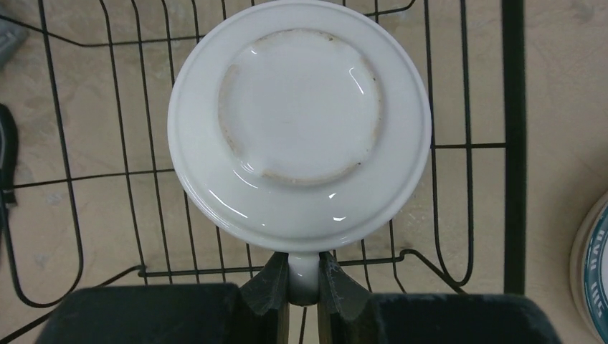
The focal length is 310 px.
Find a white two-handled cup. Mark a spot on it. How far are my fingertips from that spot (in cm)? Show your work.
Where the fingertips would meet: pixel (304, 252), depth ≈ 14.6 cm
White two-handled cup: pixel (298, 125), depth ≈ 11.3 cm
Ahead = object depth - fingertip depth = 11.3 - 14.6 = -3.3 cm
Right of the fingertips ≈ -0.2 cm
Down from the fingertips ≈ -5.4 cm
Distance = √(ahead² + right² + down²) = √((-3.3)² + (-0.2)² + (-5.4)²) = 6.3 cm
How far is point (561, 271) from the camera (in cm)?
29.7
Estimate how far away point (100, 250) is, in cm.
32.1
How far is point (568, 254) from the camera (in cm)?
29.5
